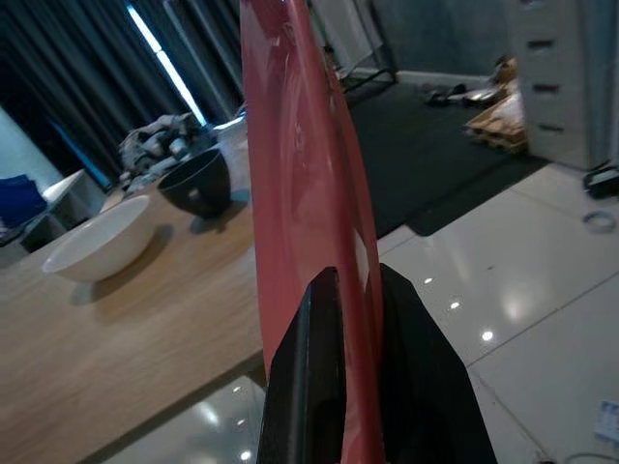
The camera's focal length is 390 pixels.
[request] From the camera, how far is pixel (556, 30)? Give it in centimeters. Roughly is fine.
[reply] 103
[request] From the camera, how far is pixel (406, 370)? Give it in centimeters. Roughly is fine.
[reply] 7
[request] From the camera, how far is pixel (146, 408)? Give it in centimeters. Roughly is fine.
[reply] 26
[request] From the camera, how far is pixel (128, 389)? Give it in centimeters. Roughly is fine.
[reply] 28
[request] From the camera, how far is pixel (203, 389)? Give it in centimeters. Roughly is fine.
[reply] 25
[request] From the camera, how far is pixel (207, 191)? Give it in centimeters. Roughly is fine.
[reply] 44
